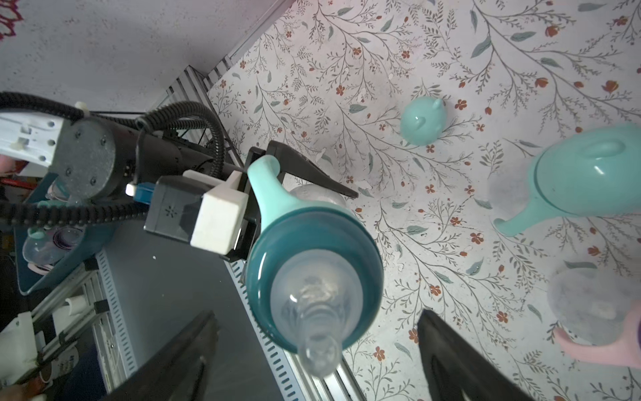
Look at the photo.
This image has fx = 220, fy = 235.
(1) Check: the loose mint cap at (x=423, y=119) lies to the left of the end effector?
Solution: No
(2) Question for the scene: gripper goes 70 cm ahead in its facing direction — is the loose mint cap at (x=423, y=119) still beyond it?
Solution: No
